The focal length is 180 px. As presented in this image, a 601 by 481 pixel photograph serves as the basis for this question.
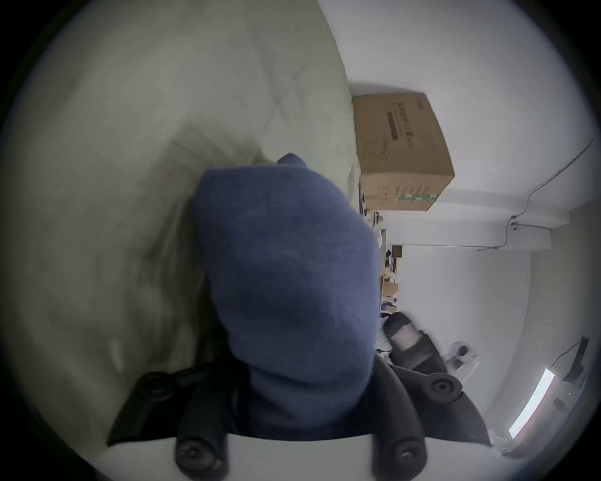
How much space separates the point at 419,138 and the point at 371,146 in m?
0.270

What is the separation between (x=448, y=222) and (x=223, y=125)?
3.598m

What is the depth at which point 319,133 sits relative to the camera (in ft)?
0.600

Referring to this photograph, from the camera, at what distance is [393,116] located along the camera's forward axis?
73.7cm

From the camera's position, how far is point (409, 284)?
2.680m

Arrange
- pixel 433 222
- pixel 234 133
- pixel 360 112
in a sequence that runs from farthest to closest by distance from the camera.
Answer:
pixel 433 222 → pixel 360 112 → pixel 234 133

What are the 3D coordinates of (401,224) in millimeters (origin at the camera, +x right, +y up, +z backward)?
(1753, 297, -2780)

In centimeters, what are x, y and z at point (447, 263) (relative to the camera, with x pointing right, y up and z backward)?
(260.8, -39.4, -245.2)

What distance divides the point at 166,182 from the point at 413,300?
339.3 cm

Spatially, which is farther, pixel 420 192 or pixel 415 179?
pixel 420 192

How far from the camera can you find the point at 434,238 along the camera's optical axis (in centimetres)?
255.5

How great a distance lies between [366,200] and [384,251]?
0.998 metres

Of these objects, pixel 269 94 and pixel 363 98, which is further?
pixel 363 98

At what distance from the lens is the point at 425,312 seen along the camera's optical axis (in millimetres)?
2442

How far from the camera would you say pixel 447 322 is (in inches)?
87.77

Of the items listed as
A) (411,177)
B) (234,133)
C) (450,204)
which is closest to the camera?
(234,133)

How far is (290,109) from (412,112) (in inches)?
41.91

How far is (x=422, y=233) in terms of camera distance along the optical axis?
263.7 cm

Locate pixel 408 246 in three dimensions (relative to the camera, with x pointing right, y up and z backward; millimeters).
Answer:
(1903, -98, -2787)

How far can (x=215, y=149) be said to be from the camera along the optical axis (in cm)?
6.3

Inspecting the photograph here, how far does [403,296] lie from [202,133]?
3.346 m

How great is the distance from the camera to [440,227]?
2518 millimetres
